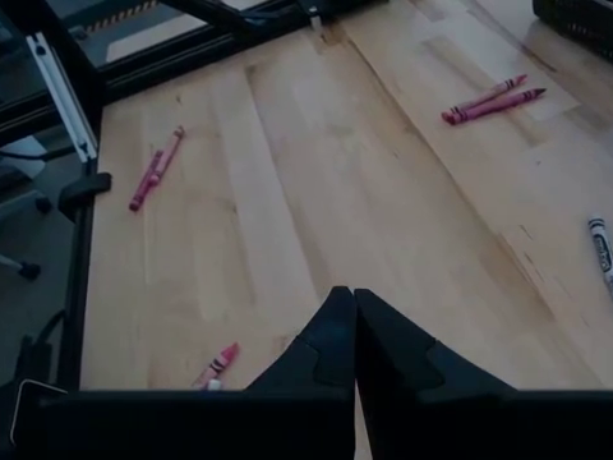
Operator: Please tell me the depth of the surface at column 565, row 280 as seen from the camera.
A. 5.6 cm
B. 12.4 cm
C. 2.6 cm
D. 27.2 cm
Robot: D. 27.2 cm
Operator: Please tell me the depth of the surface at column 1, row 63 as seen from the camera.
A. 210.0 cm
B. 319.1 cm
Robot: B. 319.1 cm
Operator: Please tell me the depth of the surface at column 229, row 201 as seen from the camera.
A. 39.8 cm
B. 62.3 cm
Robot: A. 39.8 cm
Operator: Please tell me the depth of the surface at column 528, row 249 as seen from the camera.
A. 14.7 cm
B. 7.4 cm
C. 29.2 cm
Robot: C. 29.2 cm
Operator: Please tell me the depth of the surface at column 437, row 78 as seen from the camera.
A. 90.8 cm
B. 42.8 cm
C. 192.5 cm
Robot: B. 42.8 cm
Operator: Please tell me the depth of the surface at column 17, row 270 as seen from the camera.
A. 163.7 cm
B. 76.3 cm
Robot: A. 163.7 cm
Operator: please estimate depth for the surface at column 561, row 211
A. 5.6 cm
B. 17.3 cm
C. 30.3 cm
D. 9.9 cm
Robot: C. 30.3 cm
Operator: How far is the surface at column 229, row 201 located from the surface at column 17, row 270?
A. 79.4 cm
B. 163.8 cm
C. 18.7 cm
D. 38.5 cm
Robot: B. 163.8 cm
